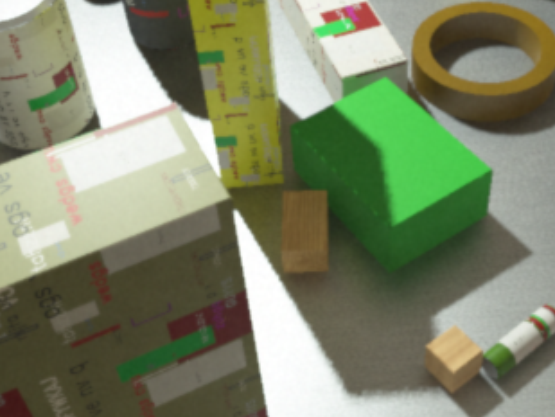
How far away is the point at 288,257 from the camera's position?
0.531 metres

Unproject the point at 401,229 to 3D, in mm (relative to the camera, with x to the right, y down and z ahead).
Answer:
(69, 11, 510)

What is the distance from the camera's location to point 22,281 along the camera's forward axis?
0.987ft

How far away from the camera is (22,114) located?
593 mm

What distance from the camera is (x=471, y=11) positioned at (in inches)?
25.52

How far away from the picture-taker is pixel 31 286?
304 mm

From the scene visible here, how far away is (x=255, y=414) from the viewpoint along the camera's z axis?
1.404 ft

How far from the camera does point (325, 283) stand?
21.05 inches

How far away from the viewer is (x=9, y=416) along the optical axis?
0.348 meters

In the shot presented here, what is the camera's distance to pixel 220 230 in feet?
1.070
